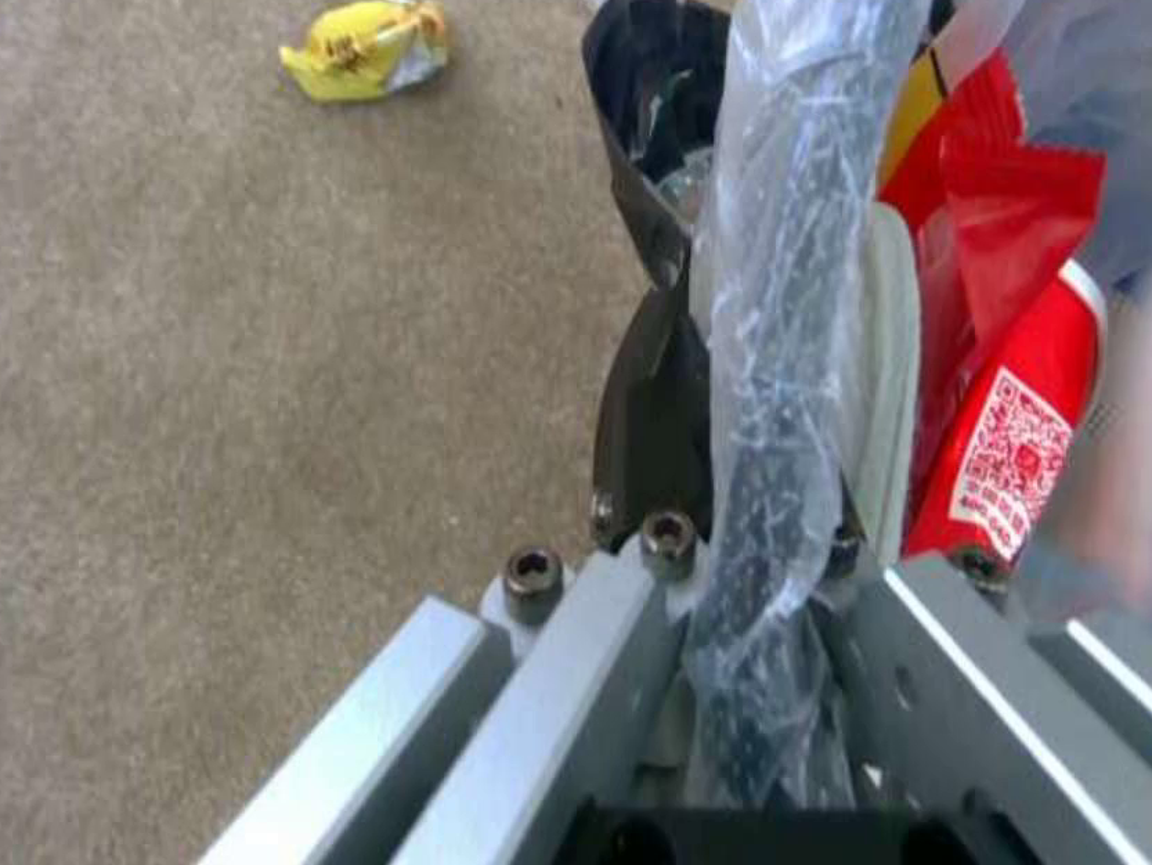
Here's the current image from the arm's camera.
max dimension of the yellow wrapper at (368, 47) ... 99 mm.
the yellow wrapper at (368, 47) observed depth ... 409 mm.
